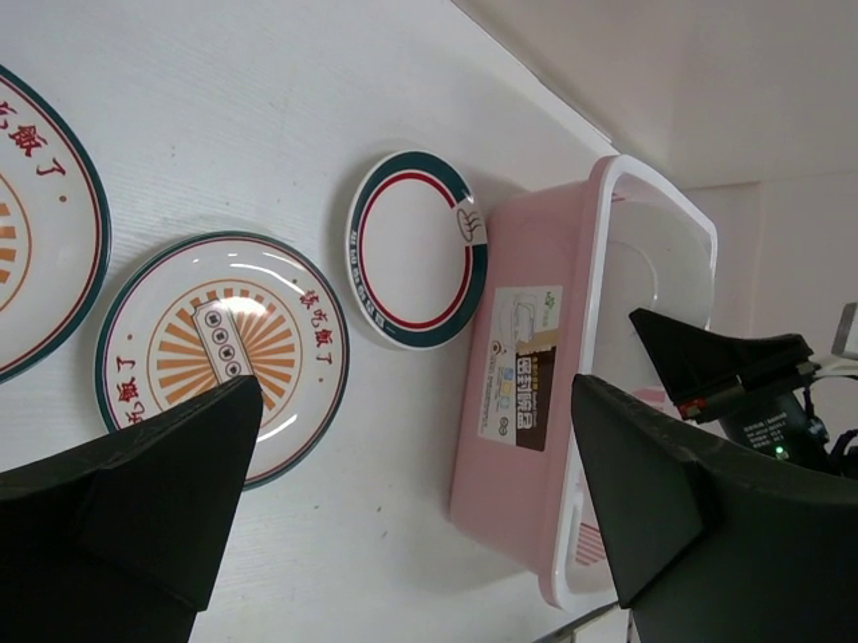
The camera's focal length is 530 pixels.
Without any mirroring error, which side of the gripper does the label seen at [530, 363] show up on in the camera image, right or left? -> right
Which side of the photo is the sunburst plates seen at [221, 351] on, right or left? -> left
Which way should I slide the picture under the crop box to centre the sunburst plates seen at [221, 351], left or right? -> right
